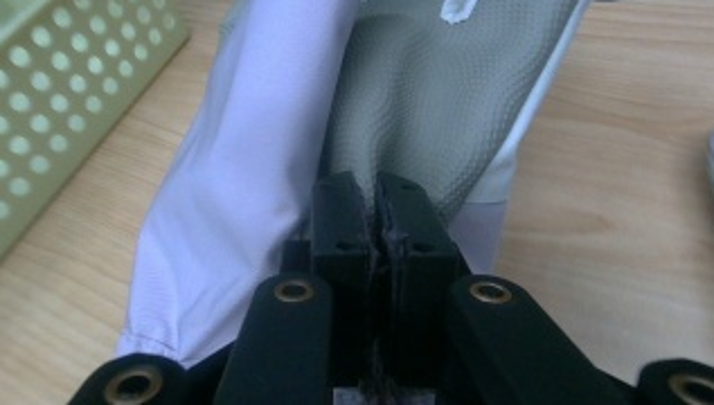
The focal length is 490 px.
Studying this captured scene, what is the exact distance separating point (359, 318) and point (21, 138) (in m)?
0.227

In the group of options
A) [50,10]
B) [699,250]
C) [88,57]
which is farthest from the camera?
[88,57]

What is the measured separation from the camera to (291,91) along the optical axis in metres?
0.116

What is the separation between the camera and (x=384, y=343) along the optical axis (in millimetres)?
85

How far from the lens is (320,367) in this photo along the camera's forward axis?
0.056 metres

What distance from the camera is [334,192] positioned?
0.322ft

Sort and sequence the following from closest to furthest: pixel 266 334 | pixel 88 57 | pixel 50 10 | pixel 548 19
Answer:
pixel 266 334 < pixel 548 19 < pixel 50 10 < pixel 88 57

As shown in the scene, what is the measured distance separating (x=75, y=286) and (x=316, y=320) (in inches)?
7.96

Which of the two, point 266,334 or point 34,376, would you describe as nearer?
point 266,334

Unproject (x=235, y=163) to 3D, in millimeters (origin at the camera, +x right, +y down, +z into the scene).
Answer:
(-31, -10, 121)

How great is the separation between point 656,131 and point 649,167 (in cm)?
2.1

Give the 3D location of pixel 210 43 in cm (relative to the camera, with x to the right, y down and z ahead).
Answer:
(-9.6, -10.4, 31.1)

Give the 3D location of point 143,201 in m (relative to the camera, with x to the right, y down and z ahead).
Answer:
(-0.111, -0.001, 0.244)

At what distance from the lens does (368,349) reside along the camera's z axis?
8.4 centimetres

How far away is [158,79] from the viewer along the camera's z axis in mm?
298

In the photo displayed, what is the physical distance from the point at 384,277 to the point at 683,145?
18.9 centimetres

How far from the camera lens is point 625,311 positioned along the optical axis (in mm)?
180

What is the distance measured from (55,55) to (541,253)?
24.3cm

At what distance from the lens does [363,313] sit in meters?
0.079

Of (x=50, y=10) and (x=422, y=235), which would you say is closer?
(x=422, y=235)

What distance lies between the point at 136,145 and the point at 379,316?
22.9 cm

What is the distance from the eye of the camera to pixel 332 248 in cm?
7.7

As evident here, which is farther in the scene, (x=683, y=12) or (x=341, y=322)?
(x=683, y=12)
